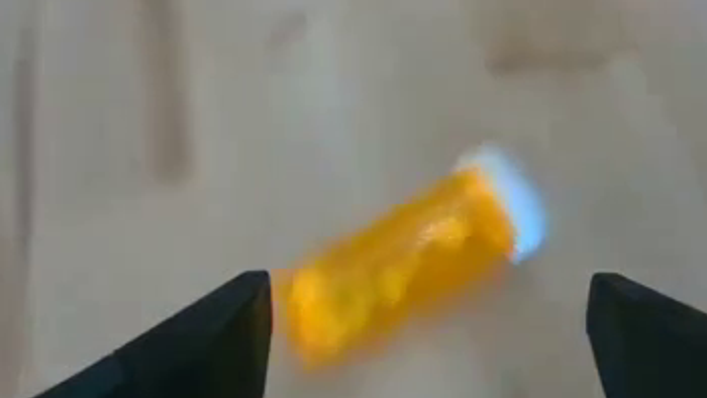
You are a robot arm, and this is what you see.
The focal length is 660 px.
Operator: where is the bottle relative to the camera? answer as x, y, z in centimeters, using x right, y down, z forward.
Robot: (0.4, 1.9, 14.7)
